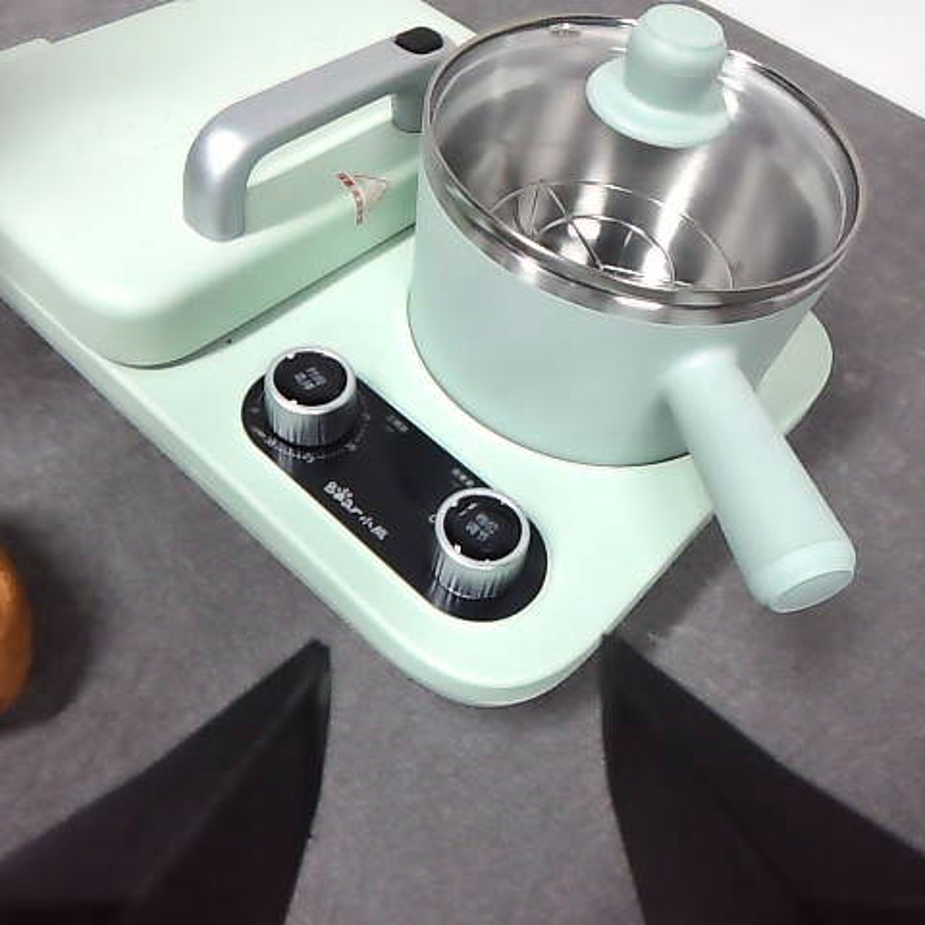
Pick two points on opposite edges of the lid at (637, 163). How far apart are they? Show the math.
Actual span ~ 15.7 cm
Endpoints: (426, 163), (856, 163)
Span in the image = 856 - 426 = 430 px
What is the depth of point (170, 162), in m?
0.35
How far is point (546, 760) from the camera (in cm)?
32.3
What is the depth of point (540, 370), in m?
0.30
